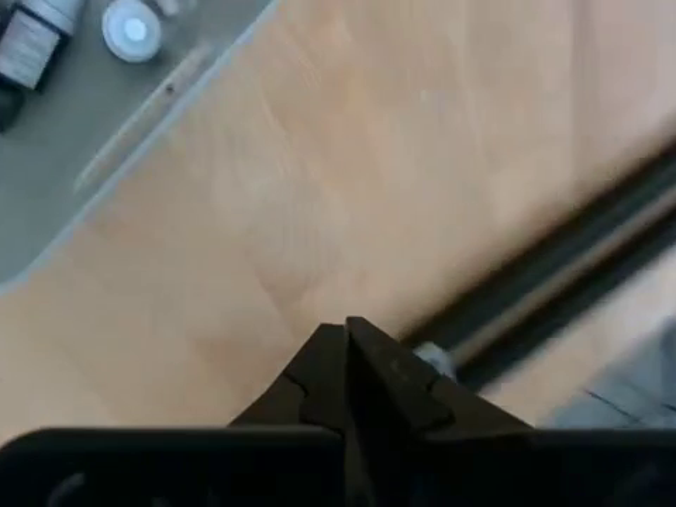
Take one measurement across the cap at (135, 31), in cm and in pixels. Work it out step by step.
Actual size ≈ 2.0 cm
Edges: (103, 31), (161, 31)
Apparent size = 161 − 103 = 58 px
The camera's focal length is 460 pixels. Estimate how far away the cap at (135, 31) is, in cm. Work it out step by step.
Depth = focal length × actual size / apparent size = 460 × 2.0 / 58 = 15.9 cm
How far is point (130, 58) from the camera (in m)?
0.170
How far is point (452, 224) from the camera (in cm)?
27.4
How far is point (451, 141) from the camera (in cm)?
24.9
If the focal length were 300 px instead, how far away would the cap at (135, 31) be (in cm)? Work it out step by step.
Depth = focal length × actual size / apparent size = 300 × 2.0 / 58 = 10.3 cm
